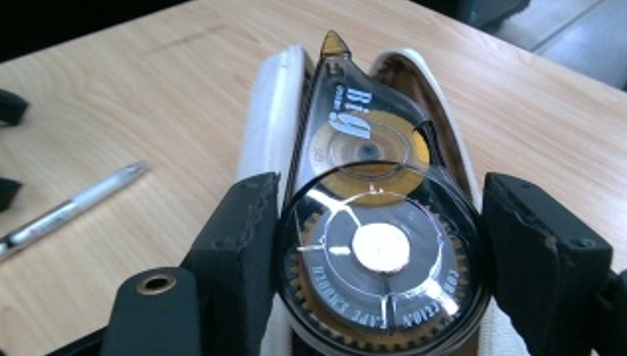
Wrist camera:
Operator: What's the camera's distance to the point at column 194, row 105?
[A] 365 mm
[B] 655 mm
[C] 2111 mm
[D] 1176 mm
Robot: [A]
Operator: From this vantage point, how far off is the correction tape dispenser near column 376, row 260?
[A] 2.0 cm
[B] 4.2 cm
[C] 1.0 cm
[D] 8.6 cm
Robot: [D]
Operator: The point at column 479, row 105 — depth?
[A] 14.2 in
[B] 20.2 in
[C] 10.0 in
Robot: [A]
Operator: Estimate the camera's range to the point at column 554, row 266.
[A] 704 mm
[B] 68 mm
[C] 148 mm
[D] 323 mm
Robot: [B]
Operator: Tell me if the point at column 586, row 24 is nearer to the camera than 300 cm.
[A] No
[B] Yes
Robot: [B]
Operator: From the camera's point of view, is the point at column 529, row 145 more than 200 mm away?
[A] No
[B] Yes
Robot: [B]
